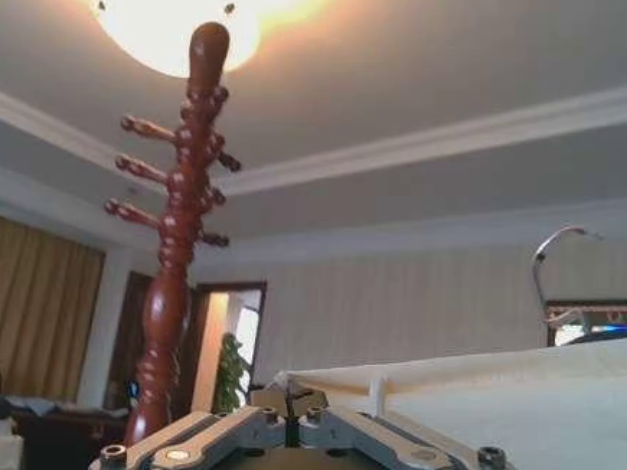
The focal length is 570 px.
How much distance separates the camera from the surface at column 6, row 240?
Somewhere near 471.9 cm.
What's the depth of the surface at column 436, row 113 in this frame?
308.9 cm, roughly.
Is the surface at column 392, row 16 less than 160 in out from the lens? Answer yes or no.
yes
